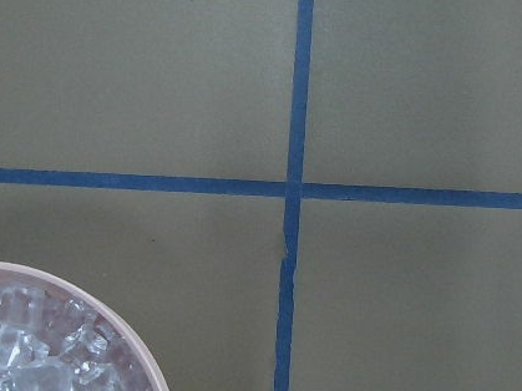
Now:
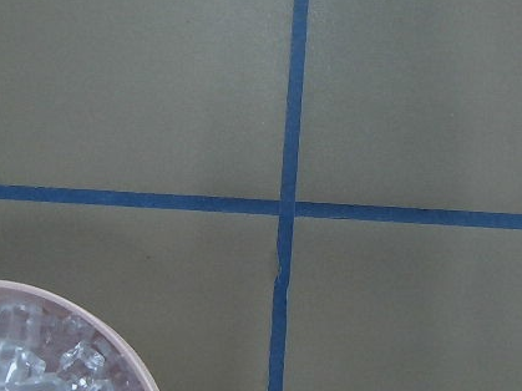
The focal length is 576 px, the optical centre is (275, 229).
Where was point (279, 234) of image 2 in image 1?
[286, 216]
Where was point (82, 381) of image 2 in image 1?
[85, 365]
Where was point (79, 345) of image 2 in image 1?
[81, 328]
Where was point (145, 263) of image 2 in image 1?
[149, 246]
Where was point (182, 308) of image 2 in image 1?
[187, 292]
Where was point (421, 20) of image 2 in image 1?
out of view
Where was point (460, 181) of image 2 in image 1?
[472, 160]
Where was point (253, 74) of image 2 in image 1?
[258, 52]
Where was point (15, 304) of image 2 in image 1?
[17, 287]
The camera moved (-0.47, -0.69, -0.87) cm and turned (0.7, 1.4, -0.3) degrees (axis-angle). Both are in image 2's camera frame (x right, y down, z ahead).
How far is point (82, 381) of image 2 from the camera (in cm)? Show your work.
Match in image 1: (85, 365)
Lens distortion: small
Without the rotation = (85, 365) rotated by (-0.7, -1.4, 0.3) degrees = (68, 373)
Parallax in x = 68 - 82 = -14 px
Pixels from centre = 68 - 275 = -207 px
Depth = (focal length · move right - pixels from centre · move ahead) / parallax = (576 · (-0.47) - (-207) · (-0.87)) / (-14) = (-270.72 - 180.09) / (-14) = -450.81 / (-14) = 32.2 cm
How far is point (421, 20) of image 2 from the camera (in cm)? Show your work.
Match in image 1: out of view, so can't triangulate
Depth ≈ 39.4 cm
